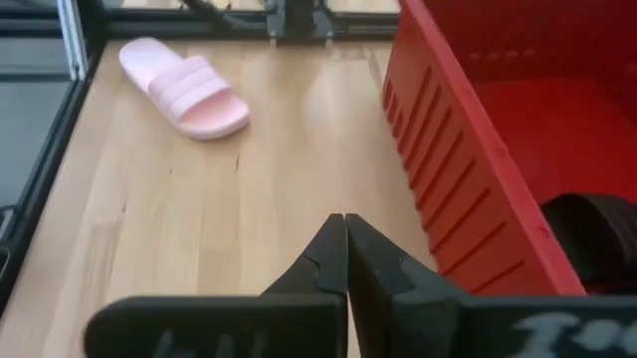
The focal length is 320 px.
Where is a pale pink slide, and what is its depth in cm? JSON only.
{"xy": [180, 83], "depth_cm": 46.2}
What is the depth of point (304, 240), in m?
0.405
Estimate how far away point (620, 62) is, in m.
0.541
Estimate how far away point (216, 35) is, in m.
0.607
